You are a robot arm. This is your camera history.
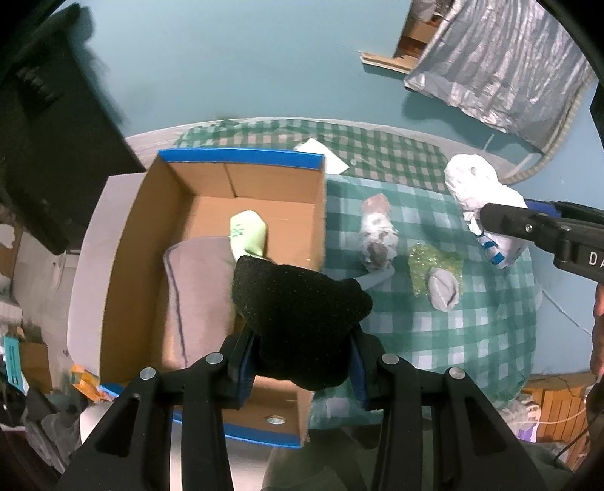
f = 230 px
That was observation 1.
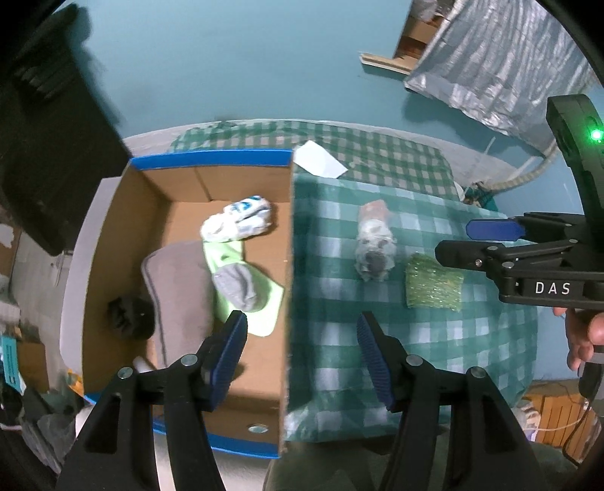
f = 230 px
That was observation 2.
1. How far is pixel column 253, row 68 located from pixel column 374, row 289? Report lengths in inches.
~29.1in
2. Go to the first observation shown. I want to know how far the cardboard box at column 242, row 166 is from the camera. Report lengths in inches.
~10.9in
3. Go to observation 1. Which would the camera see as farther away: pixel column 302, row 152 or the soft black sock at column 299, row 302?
pixel column 302, row 152
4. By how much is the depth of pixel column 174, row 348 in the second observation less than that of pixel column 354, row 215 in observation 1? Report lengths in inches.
5.6in
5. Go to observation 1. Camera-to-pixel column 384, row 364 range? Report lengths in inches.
~2.8in
